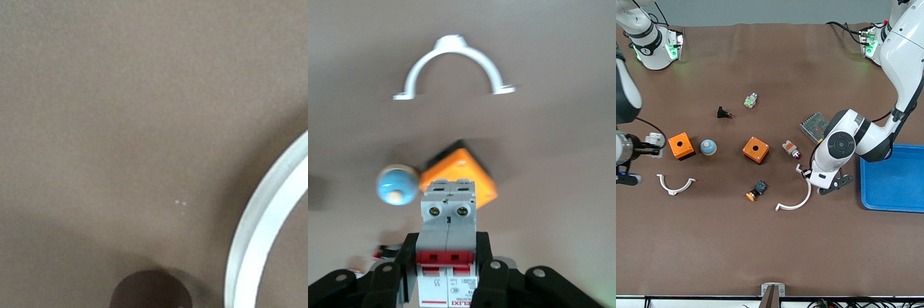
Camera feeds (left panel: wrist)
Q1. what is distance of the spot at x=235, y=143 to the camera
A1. ~171mm

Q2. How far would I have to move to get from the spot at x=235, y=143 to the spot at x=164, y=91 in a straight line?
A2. ~30mm

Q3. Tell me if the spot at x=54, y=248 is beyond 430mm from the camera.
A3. no

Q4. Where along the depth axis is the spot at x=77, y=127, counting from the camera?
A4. ~172mm

